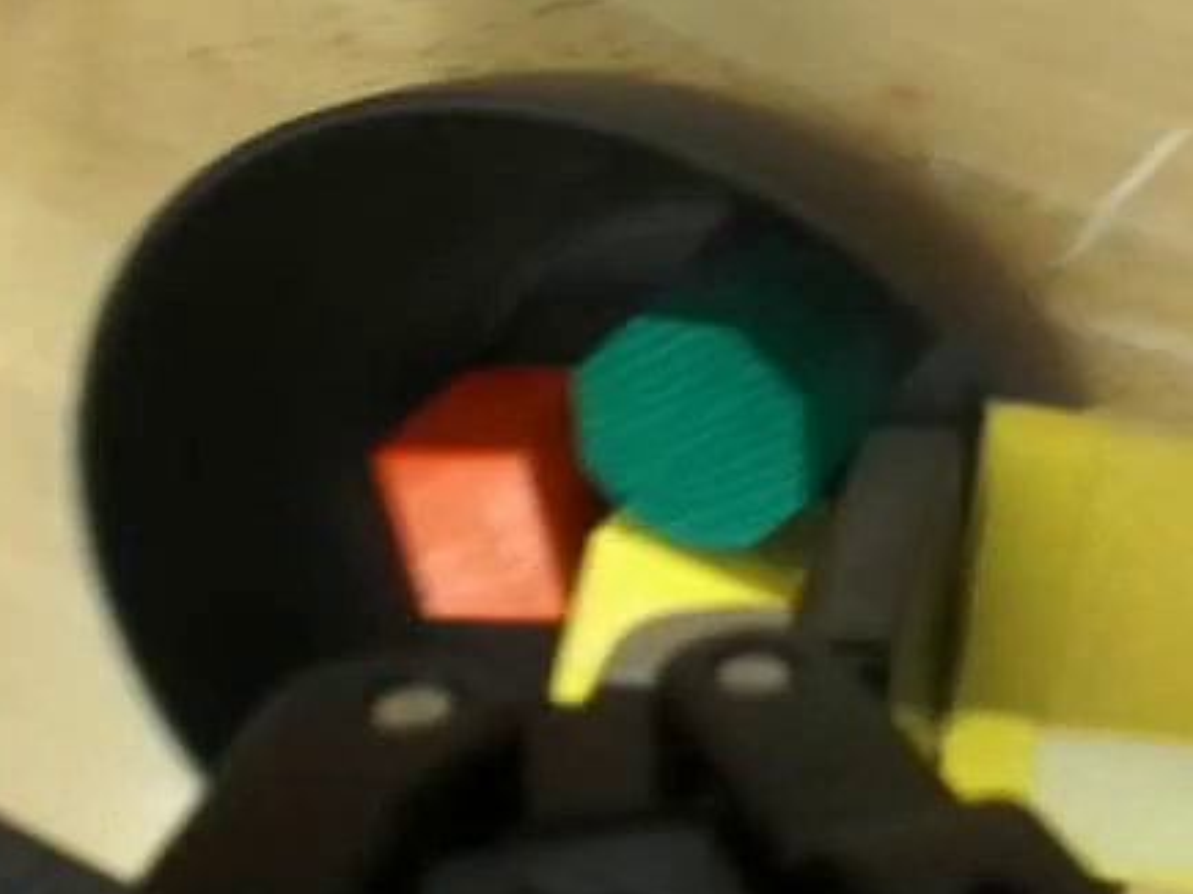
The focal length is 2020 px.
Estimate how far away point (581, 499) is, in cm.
33.4
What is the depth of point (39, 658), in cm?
43.4
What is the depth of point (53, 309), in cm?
38.4
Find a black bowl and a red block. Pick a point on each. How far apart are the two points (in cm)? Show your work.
Black bowl: at (432, 235), depth ≈ 32.4 cm
Red block: at (482, 482), depth ≈ 32.3 cm
Offset in the image plane ≈ 4.1 cm
Depth offset = 32.4 - 32.3 = 0.1 cm
Total distance = √(offset in the image plane² + depth offset²) = √(4.1² + 0.1²) = 4.1 cm
